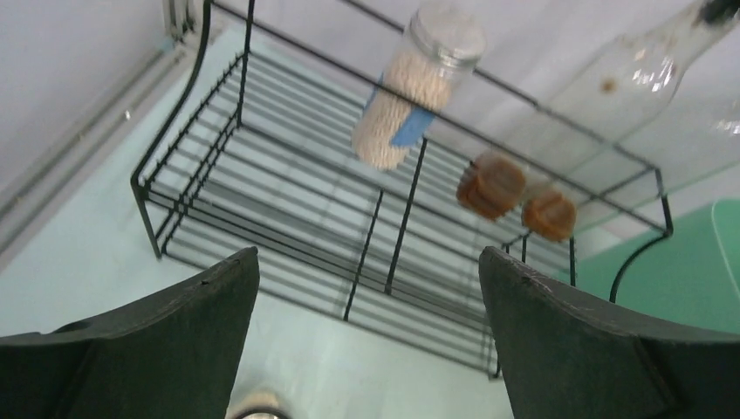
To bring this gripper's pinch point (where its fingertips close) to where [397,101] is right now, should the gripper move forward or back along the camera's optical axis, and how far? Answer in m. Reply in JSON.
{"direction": "forward", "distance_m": 0.151}

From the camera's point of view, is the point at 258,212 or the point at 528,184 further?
the point at 258,212

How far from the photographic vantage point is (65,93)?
42.5cm

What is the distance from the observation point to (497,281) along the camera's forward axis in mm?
128

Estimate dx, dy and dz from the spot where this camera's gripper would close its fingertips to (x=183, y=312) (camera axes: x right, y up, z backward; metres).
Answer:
(-0.045, -0.006, 0.058)

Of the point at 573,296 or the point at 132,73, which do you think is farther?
the point at 132,73

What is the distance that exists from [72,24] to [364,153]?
0.34m

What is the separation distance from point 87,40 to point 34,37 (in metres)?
0.07

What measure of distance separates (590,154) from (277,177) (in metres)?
0.35

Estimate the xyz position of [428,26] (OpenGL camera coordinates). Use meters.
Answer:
(0.039, 0.130, -0.266)

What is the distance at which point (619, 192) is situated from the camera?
0.35 metres

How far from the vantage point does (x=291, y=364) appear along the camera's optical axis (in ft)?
1.32

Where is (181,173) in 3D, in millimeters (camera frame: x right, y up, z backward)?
(-226, 44, -443)

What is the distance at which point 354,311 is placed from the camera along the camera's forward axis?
45.1 centimetres

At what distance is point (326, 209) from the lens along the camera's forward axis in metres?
0.49

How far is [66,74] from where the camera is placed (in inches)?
16.29

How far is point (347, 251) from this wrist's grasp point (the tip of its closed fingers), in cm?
33.4

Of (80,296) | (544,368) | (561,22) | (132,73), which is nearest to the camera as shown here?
(544,368)

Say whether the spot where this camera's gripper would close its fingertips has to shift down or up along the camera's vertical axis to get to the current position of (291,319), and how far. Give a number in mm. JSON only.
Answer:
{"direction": "down", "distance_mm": 103}

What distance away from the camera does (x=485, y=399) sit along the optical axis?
18.33 inches

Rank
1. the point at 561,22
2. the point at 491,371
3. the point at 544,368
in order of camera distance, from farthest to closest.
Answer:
1. the point at 491,371
2. the point at 561,22
3. the point at 544,368

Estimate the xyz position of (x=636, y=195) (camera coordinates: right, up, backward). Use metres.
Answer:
(0.242, 0.014, -0.342)

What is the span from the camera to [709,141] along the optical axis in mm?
283

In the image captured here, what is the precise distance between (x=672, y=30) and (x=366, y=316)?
0.38 m

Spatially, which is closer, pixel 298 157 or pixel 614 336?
pixel 614 336

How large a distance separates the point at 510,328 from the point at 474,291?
0.43m

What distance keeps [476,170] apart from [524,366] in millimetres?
288
